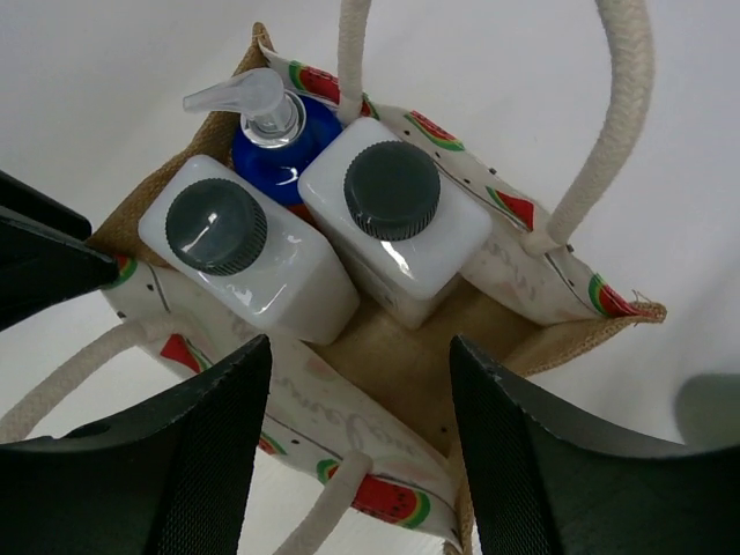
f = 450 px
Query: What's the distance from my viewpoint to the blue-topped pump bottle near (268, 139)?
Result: That's 0.189m.
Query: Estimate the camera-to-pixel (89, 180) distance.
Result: The depth is 0.368m.
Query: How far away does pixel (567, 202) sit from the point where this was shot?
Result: Roughly 0.156m.
